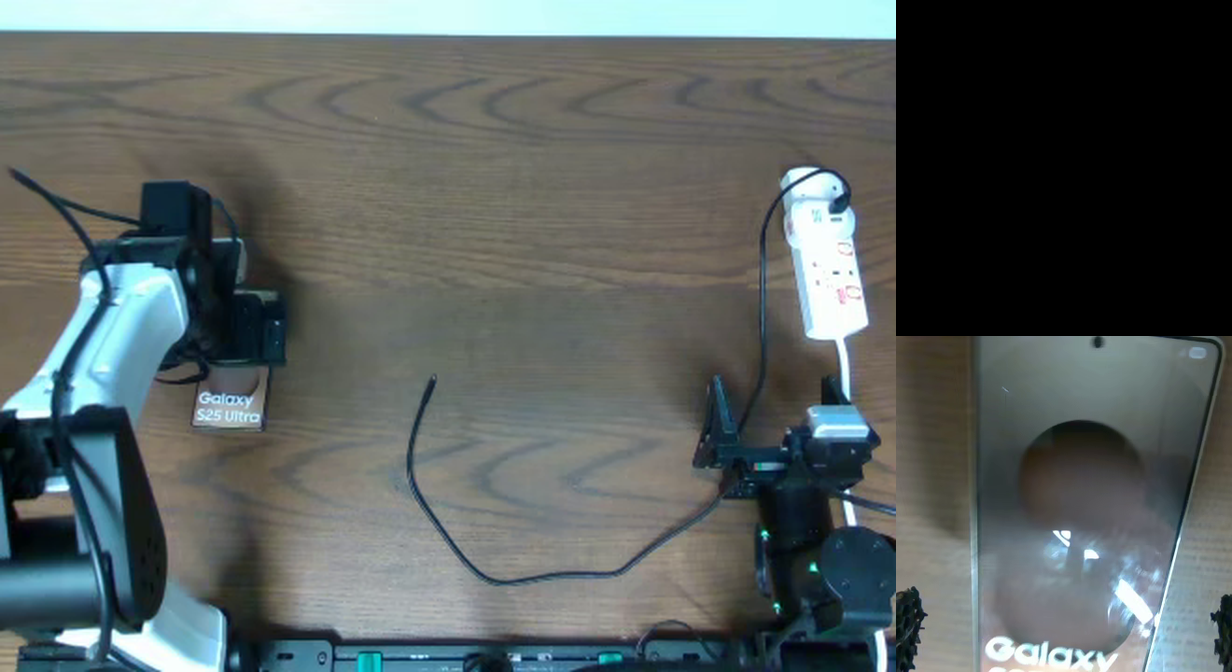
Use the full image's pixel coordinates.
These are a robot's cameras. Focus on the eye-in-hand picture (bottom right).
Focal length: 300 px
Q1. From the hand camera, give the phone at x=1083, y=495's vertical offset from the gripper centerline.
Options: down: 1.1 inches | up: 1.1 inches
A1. up: 1.1 inches

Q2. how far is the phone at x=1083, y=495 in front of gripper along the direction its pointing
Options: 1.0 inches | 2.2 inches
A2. 1.0 inches

